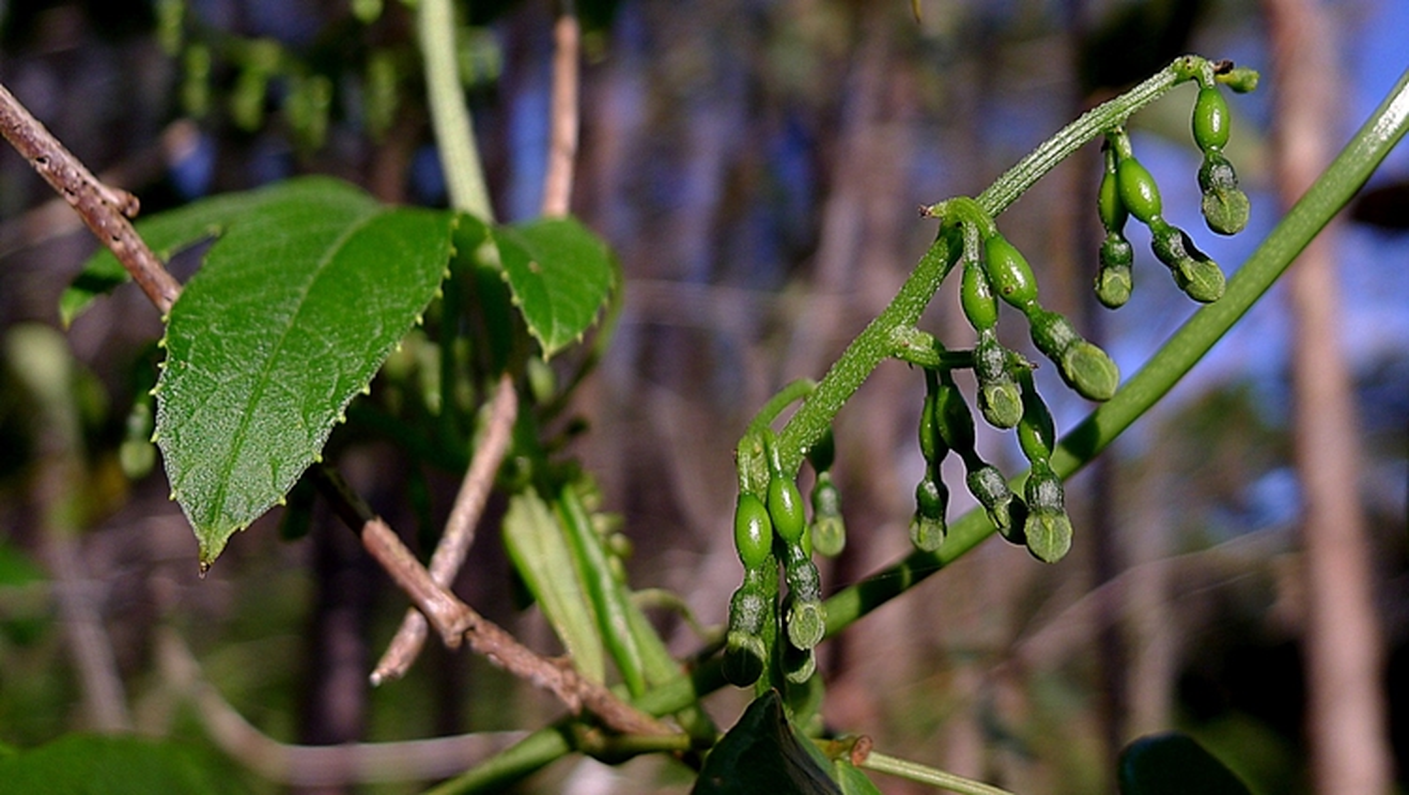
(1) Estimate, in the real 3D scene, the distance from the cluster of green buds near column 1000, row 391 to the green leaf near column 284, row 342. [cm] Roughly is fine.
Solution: 10 cm.
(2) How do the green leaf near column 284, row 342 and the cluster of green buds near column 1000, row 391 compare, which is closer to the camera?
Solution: The cluster of green buds.
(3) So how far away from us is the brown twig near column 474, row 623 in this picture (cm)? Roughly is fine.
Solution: 22 cm.
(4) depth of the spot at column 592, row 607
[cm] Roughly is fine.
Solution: 27 cm.
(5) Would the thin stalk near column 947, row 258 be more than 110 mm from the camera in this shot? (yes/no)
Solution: Yes.
